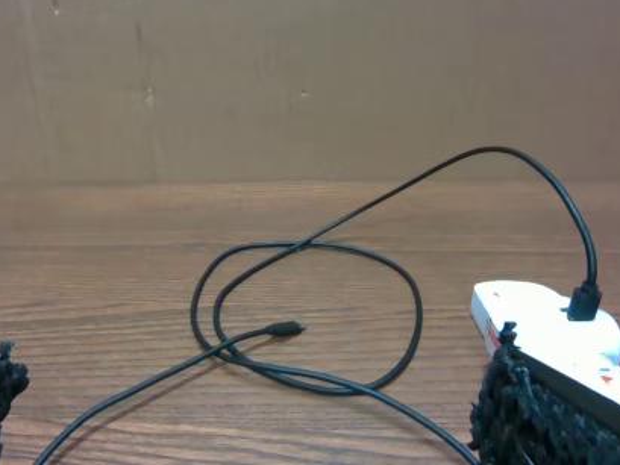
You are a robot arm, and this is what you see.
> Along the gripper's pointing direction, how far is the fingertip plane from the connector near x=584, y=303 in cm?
15.9 cm.
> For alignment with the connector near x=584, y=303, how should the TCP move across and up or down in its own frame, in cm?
19.3 cm to the right and 10.6 cm down.
